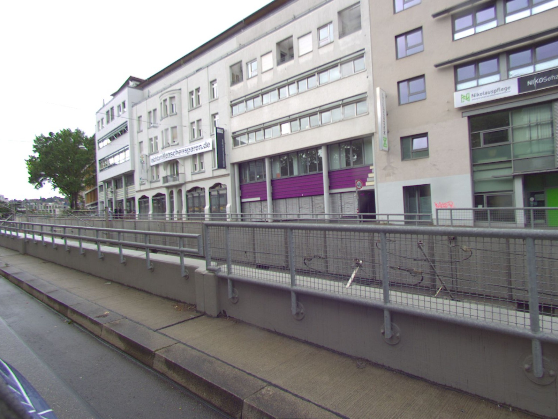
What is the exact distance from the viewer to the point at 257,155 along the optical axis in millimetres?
32054

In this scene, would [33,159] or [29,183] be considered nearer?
[29,183]

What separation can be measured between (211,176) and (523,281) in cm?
3167

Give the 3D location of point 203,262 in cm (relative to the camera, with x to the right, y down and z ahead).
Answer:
(-396, 270, 1861)

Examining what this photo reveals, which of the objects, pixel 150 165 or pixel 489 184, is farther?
pixel 150 165

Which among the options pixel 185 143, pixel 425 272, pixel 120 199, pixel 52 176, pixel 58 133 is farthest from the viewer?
pixel 58 133

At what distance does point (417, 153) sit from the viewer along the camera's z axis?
2236cm

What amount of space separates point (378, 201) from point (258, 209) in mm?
13014

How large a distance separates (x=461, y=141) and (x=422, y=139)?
2.51 meters

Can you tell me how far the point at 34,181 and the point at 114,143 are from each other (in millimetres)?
28450

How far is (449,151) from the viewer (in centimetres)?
2087

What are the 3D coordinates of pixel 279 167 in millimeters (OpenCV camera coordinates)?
(79, -3786, 31917)

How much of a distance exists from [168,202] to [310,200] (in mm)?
21009

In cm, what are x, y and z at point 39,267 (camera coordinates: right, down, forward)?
(-582, 137, 872)

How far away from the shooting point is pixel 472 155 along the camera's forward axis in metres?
20.3

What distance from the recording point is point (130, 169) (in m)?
48.9

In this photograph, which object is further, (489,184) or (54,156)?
(54,156)

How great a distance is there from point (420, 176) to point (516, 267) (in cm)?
1404

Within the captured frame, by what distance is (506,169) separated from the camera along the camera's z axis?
19.3m

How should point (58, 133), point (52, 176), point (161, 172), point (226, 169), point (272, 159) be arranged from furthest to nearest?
point (58, 133)
point (52, 176)
point (161, 172)
point (226, 169)
point (272, 159)

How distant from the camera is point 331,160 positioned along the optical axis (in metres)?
28.1

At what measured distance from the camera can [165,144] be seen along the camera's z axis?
4180 cm

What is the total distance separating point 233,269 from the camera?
1687 centimetres
